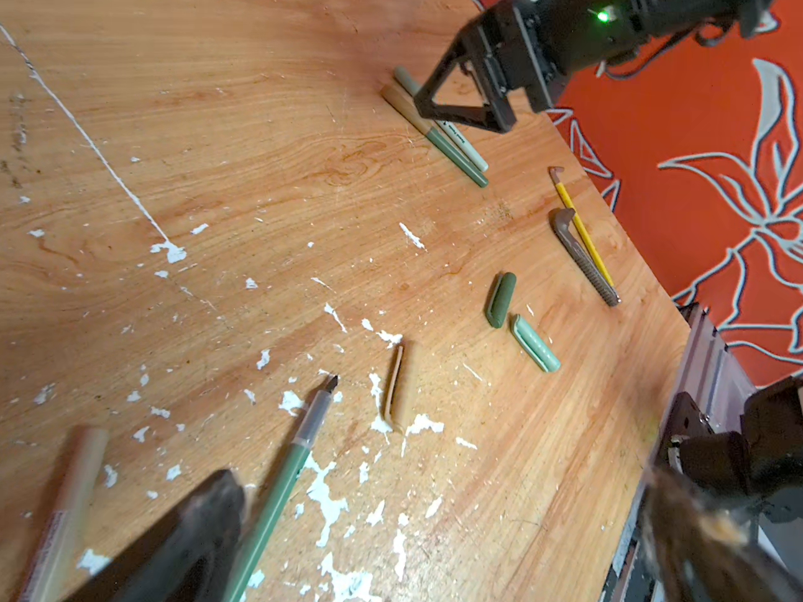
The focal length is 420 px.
To push the green pen seen at (252, 546) closer to the beige pen seen at (65, 525), which way in the camera image should the gripper shove it, right or left? Answer: Left.
If the photo is flipped horizontally, on which side of the green pen seen at (252, 546) would the beige pen seen at (65, 525) appear: right or left? Answer: Right.
